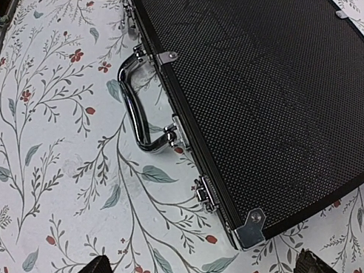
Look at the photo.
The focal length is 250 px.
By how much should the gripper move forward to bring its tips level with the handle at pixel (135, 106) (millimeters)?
~160 mm
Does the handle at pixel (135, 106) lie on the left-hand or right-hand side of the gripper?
left
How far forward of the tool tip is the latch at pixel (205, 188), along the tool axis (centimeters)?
~7.7 cm
